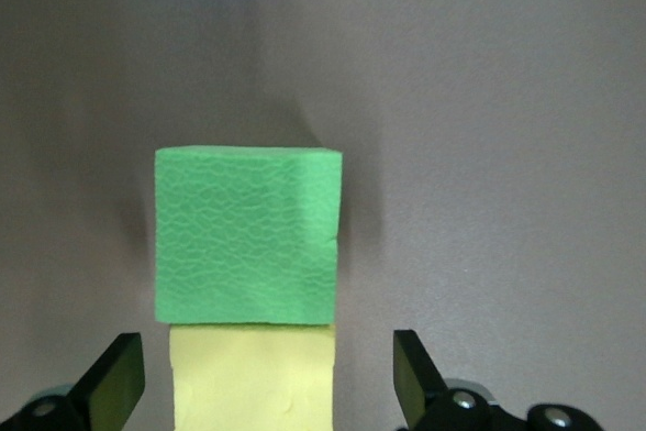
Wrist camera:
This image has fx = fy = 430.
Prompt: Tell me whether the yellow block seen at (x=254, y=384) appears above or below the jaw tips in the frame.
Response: Below.

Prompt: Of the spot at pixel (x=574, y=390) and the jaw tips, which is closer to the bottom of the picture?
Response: The spot at pixel (x=574, y=390).

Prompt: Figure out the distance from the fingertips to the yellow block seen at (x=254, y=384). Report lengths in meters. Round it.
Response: Around 0.02 meters.

